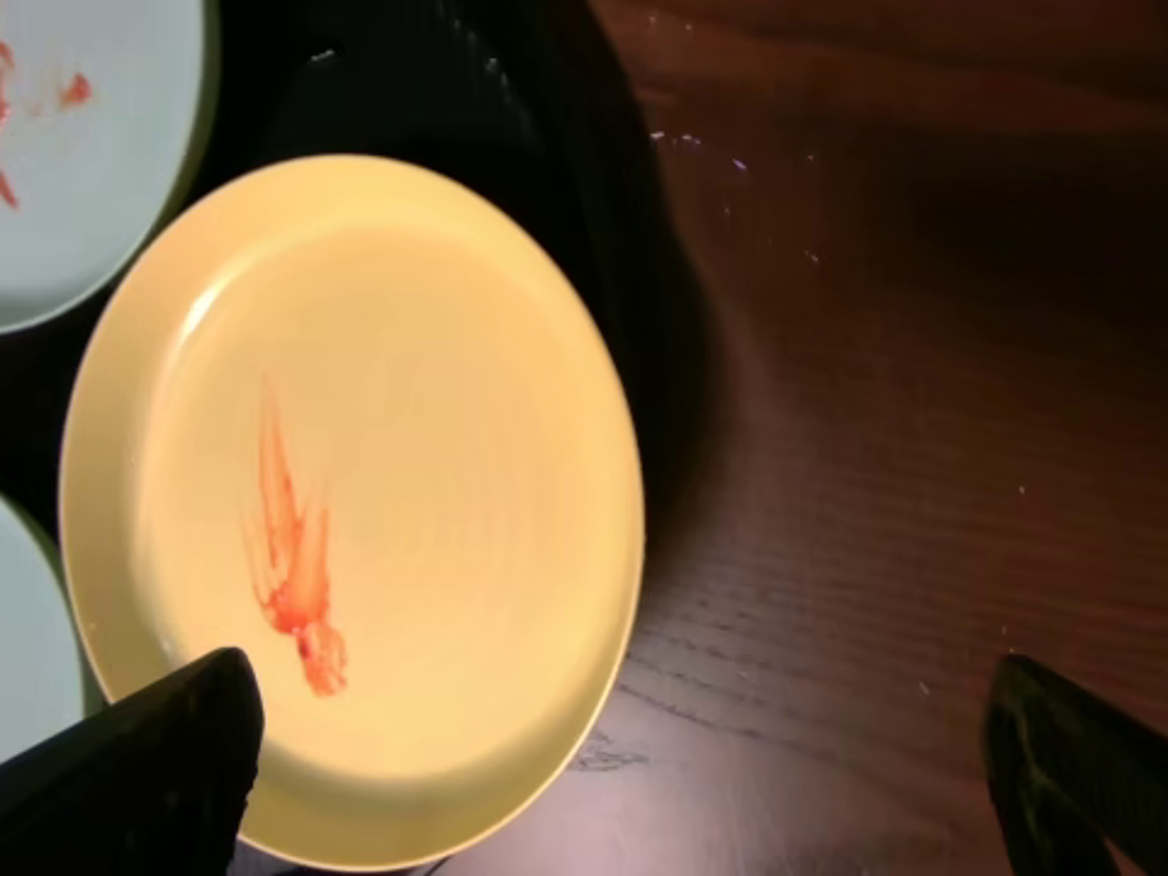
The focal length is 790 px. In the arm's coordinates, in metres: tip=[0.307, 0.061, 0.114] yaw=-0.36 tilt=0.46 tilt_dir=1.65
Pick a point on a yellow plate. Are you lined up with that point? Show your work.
Yellow plate: pixel (400, 463)
Spot straight below the gripper: (707, 556)
Offset right in the image ≈ -0.083 m
Offset up in the image ≈ 0.024 m
Image right, in the arm's axes = (cos(yaw), sin(yaw)) = (cos(-0.36), sin(-0.36)) = (0.936, -0.352)
Image up, in the arm's axes = (-sin(yaw), cos(yaw)) = (0.352, 0.936)
Move = offset right × image right + offset up × image up = -0.083 × (0.936, -0.352) + 0.024 × (0.352, 0.936) = (-0.069, 0.052) m
Goal = tip + move = (0.307, 0.061) + (-0.069, 0.052) = (0.238, 0.113) m
Length of the move = √((-0.069)² + 0.052²) = 0.086 m
Lined up (within 0.02 m)? 0.086 ≥ 0.02, so no
